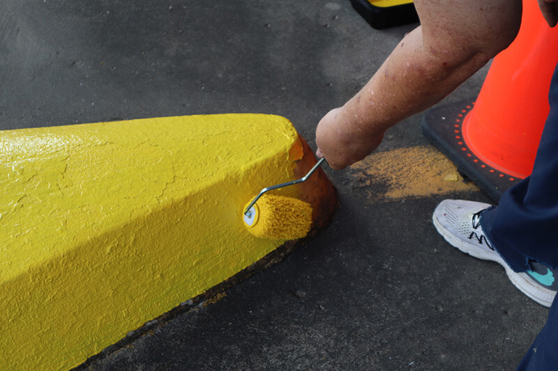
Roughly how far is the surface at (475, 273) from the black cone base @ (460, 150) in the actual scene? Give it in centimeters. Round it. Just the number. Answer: 27
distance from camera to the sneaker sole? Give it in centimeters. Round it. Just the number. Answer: 117
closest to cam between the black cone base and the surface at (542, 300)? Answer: surface at (542, 300)
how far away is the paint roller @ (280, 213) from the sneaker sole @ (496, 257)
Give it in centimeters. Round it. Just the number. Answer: 42
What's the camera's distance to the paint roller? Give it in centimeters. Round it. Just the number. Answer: 105
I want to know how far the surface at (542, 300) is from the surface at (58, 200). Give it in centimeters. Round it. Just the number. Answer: 83
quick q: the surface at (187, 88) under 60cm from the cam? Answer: No.
